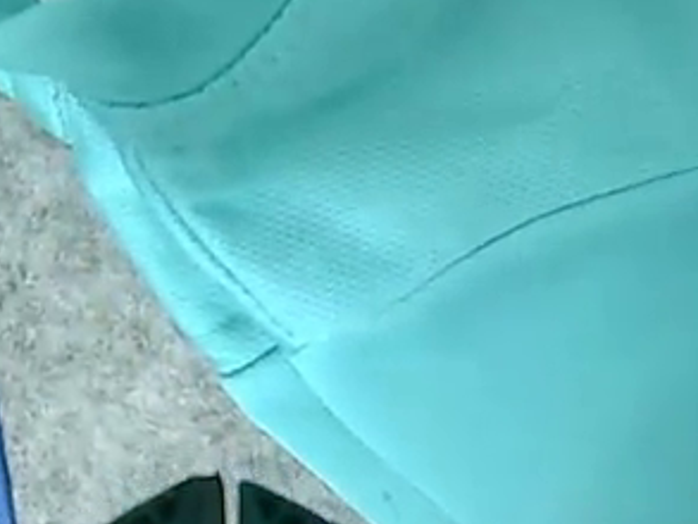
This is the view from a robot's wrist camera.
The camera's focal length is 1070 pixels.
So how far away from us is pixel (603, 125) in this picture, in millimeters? Pixel (603, 125) sits about 181 mm away.
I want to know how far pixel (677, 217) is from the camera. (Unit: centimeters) 18.9 cm.
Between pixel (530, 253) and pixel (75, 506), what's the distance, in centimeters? 9.6 cm or so.
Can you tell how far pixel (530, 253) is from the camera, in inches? Around 7.4 in.
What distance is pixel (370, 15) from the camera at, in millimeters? That's 170 mm.
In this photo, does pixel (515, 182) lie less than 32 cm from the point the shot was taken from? Yes
